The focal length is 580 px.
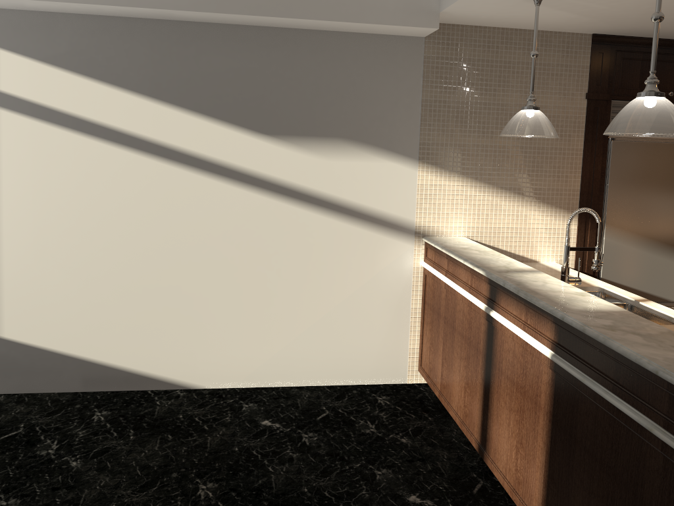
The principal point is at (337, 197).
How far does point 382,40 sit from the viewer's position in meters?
3.99

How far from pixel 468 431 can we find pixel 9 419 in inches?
108

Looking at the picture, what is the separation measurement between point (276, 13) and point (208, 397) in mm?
2545

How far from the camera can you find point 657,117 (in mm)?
2155

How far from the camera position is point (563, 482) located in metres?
2.32

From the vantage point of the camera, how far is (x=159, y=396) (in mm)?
3892

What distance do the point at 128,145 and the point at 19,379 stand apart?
1.71 metres

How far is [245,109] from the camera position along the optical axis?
3901 millimetres

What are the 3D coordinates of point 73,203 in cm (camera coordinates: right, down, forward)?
(-172, 3, 380)

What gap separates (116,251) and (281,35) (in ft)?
5.95

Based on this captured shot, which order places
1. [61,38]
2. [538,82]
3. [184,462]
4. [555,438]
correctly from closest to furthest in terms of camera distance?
[555,438] < [184,462] < [61,38] < [538,82]

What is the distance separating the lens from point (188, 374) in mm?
4019

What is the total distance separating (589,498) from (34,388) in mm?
3424

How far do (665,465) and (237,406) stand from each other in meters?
2.67

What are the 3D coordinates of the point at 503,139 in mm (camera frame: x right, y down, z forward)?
(1203, -423, 4189)

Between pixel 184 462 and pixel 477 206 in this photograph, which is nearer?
pixel 184 462

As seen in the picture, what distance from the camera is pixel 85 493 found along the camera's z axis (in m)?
2.82

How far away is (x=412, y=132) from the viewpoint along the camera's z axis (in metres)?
4.09

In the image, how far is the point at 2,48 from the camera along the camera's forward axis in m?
3.64

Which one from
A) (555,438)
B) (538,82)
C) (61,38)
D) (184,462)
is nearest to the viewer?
(555,438)

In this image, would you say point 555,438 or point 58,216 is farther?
point 58,216

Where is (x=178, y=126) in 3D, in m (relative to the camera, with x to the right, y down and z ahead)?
(-1.05, -0.47, 3.85)
